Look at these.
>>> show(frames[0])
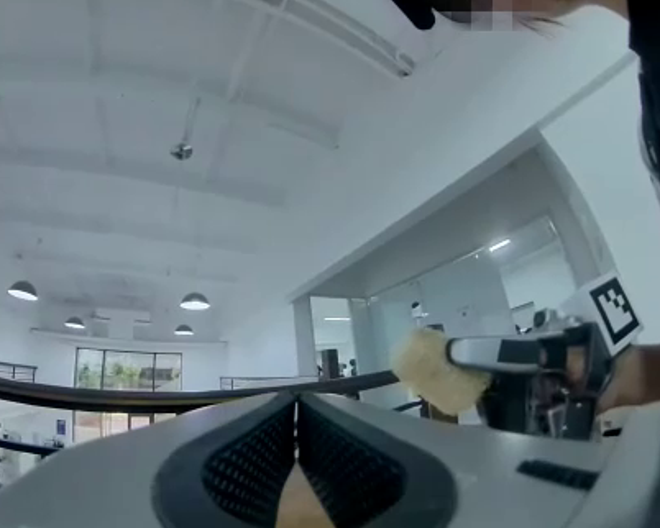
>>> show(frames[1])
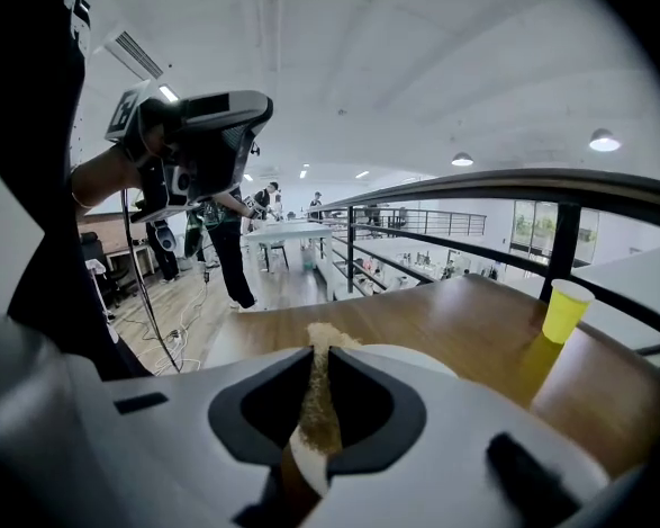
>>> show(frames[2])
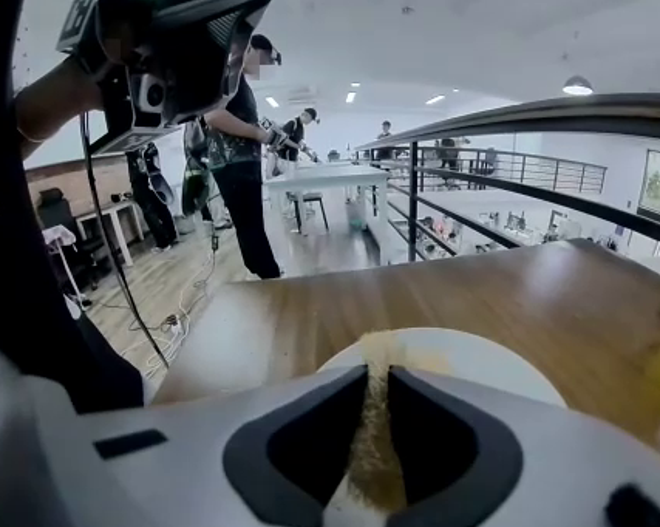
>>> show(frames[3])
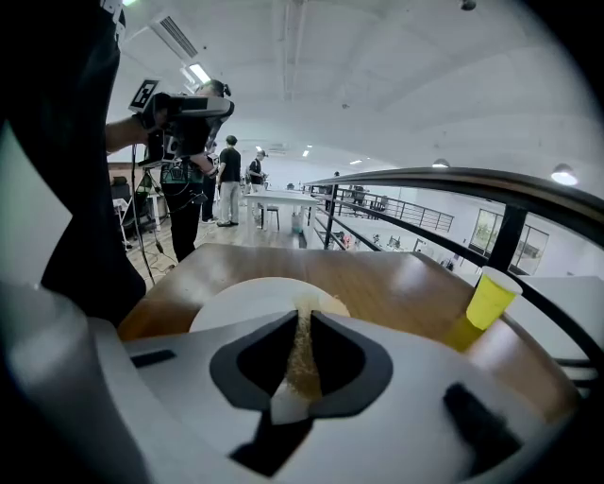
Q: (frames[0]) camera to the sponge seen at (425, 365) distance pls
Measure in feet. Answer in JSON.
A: {"result_ft": 0.7}
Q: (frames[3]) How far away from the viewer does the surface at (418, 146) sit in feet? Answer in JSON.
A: {"result_ft": 11.3}
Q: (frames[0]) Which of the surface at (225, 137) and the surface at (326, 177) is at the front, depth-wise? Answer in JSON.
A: {"result": "surface at (225, 137)"}
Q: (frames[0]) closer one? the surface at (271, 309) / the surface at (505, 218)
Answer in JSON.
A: {"result": "surface at (505, 218)"}
